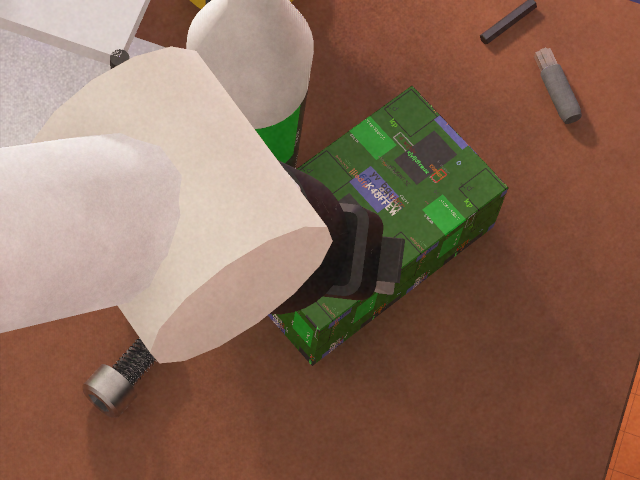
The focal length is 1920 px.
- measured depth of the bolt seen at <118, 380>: 121 centimeters
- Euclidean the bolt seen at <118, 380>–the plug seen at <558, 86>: 38 centimeters
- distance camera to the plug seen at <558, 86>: 135 centimeters
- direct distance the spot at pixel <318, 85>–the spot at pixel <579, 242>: 21 centimeters
